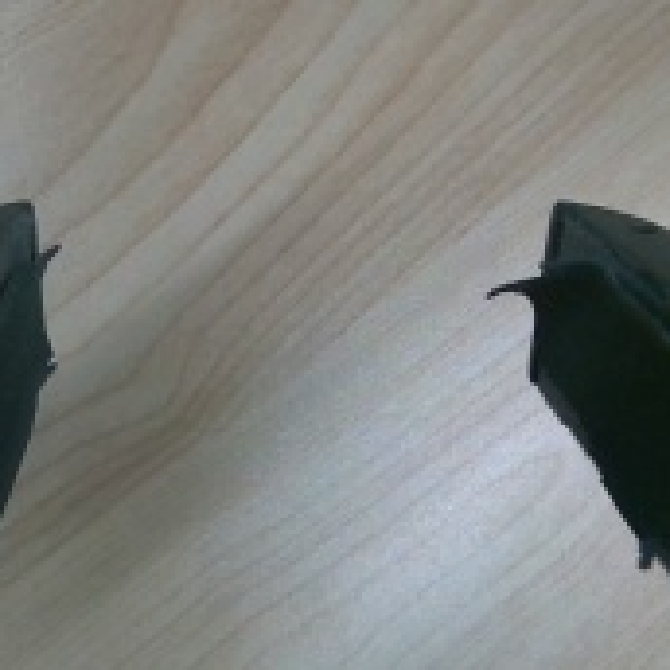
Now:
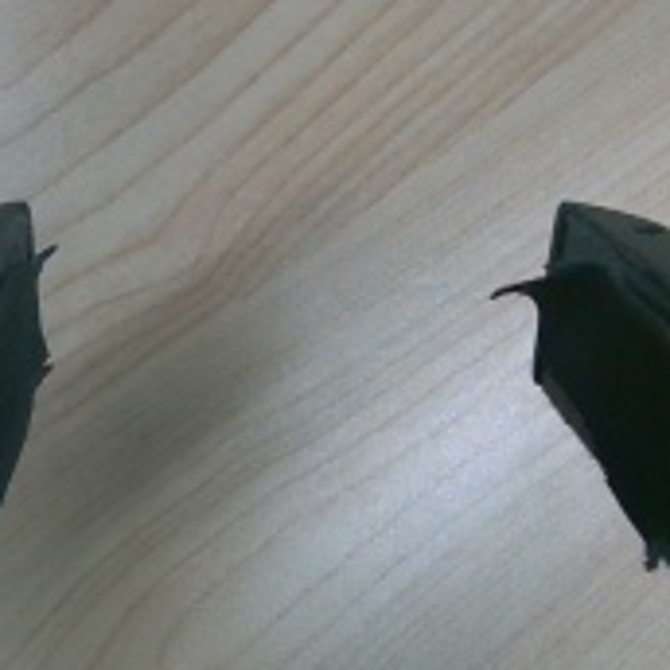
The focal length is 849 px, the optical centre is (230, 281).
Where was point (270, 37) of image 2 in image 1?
[236, 178]
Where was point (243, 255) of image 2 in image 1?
[214, 391]
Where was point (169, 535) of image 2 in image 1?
[149, 667]
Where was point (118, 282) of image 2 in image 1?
[96, 423]
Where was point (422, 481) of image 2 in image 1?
[390, 603]
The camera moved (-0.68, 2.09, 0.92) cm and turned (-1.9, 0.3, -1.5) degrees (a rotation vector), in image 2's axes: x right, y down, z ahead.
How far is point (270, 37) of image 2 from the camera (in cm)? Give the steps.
Match in image 1: (236, 178)
Lens distortion: small
With the camera's turn undone = (236, 178) rotated by (1.9, -0.3, 1.5) degrees = (235, 149)
Disparity in y = 149 - 37 = 112 px
Pixels from centre = 149 - 281 = -132 px
Depth = (focal length · move down - pixels from centre · move ahead) / disparity = (849 · 2.09 - (-132) · 0.92) / 112 = (1774.41 - (-121.44)) / 112 = 1895.85 / 112 = 16.9 cm
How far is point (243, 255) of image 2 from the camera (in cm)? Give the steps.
Match in image 1: (214, 391)
Lens distortion: small
With the camera's turn undone = (214, 391) rotated by (1.9, -0.3, 1.5) degrees = (207, 362)
Disparity in y = 362 - 255 = 107 px
Pixels from centre = 362 - 281 = 81 px
Depth = (focal length · move down - pixels from centre · move ahead) / disparity = (849 · 2.09 - 81 · 0.92) / 107 = (1774.41 - 74.52) / 107 = 1699.89 / 107 = 15.9 cm
